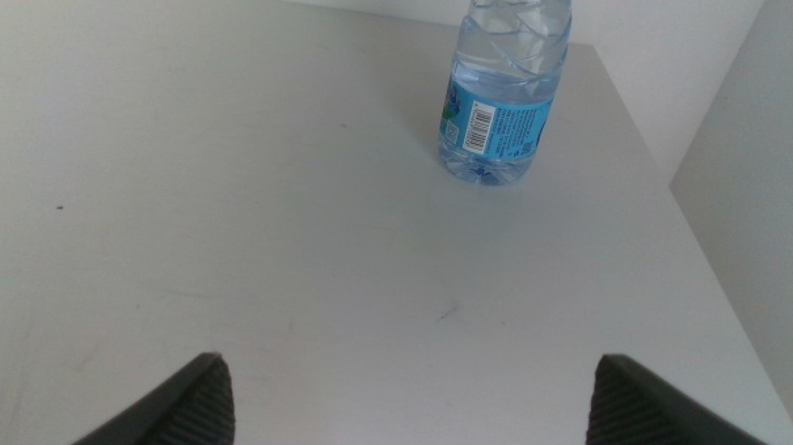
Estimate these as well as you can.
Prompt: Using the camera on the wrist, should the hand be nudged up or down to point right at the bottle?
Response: Up.

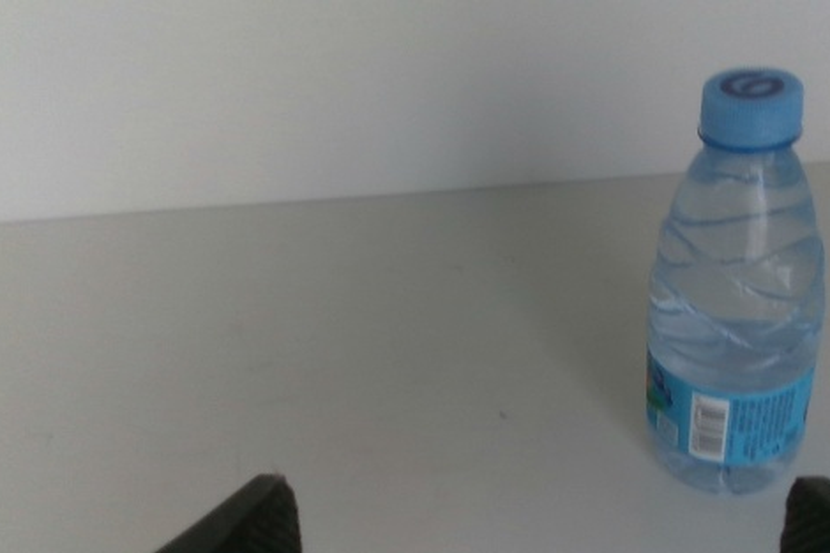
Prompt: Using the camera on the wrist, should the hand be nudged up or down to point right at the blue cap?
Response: Up.

